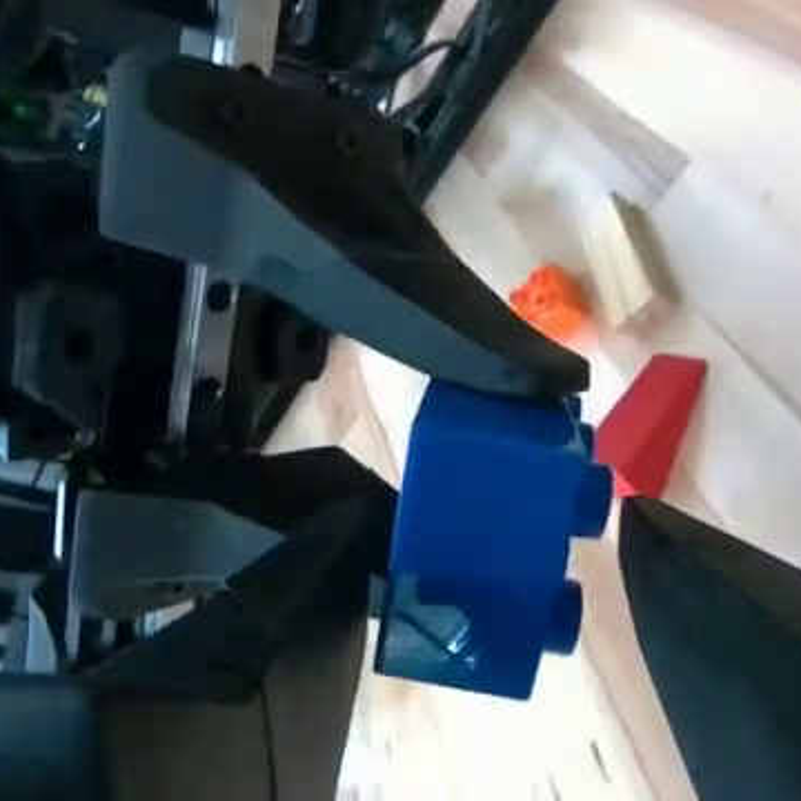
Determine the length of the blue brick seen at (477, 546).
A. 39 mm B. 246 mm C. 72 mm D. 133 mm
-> A.
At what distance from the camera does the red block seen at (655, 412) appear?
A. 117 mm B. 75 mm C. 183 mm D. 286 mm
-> D.
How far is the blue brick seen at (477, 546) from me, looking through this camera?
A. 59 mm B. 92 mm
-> B.
